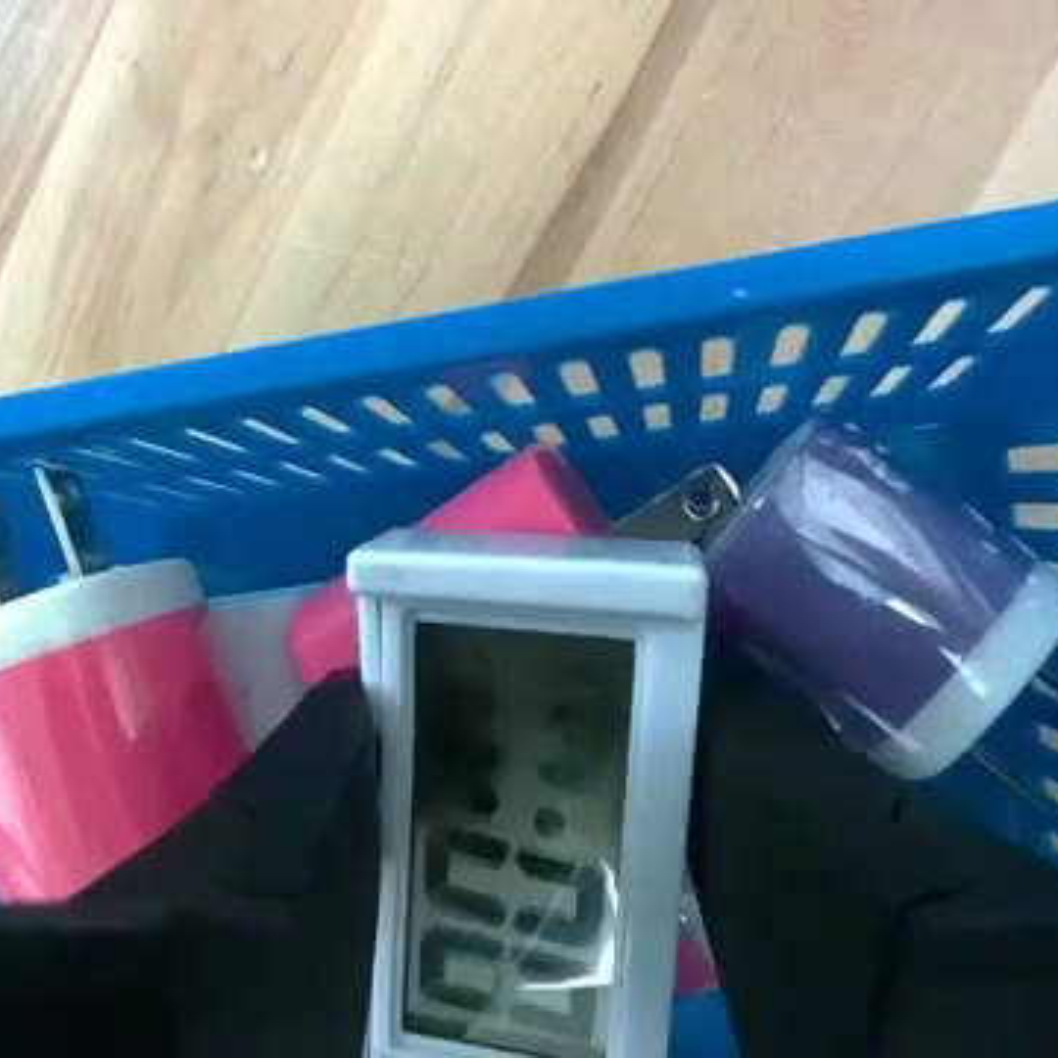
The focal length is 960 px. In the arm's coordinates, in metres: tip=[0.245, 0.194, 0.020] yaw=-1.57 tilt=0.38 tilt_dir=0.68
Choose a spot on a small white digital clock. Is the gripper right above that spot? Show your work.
Small white digital clock: pixel (530, 792)
Spot straight below the gripper: (540, 704)
Offset right in the image ~ 0.001 m
Offset up in the image ~ -0.004 m
Image right, in the arm's axes = (cos(yaw), sin(yaw)) = (cos(-1.57), sin(-1.57)) = (0.001, -1.000)
Image up, in the arm's axes = (-sin(yaw), cos(yaw)) = (1.000, 0.001)
Move = offset right * image right + offset up * image up = 0.001 * (0.001, -1.000) + (-0.004) * (1.000, 0.001) = (-0.004, -0.001) m
New position = tip + move = (0.245, 0.194) + (-0.004, -0.001) = (0.241, 0.193) m
Distance to move = sqrt((-0.004)**2 + (-0.001)**2) = 0.004 m
Lined up (within 0.02 m)? 0.004 < 0.02, so yes
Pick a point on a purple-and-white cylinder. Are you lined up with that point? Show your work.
Purple-and-white cylinder: pixel (880, 589)
Spot straight below the gripper: (540, 704)
Offset right in the image ~ 0.037 m
Offset up in the image ~ 0.014 m
Image right, in the arm's axes = (cos(yaw), sin(yaw)) = (cos(-1.57), sin(-1.57)) = (0.001, -1.000)
Image up, in the arm's axes = (-sin(yaw), cos(yaw)) = (1.000, 0.001)
Move = offset right * image right + offset up * image up = 0.037 * (0.001, -1.000) + 0.014 * (1.000, 0.001) = (0.014, -0.037) m
New position = tip + move = (0.245, 0.194) + (0.014, -0.037) = (0.259, 0.157) m
Distance to move = sqrt(0.014**2 + (-0.037)**2) = 0.040 m
Lined up (within 0.02 m)? 0.040 >= 0.02, so no
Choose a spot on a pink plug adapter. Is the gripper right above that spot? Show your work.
Pink plug adapter: pixel (69, 706)
Spot straight below the gripper: (540, 704)
Offset right in the image ~ -0.048 m
Offset up in the image ~ 0.002 m
Image right, in the arm's axes = (cos(yaw), sin(yaw)) = (cos(-1.57), sin(-1.57)) = (0.001, -1.000)
Image up, in the arm's axes = (-sin(yaw), cos(yaw)) = (1.000, 0.001)
Move = offset right * image right + offset up * image up = -0.048 * (0.001, -1.000) + 0.002 * (1.000, 0.001) = (0.002, 0.048) m
New position = tip + move = (0.245, 0.194) + (0.002, 0.048) = (0.247, 0.242) m
Distance to move = sqrt(0.002**2 + 0.048**2) = 0.048 m
Lined up (within 0.02 m)? 0.048 >= 0.02, so no
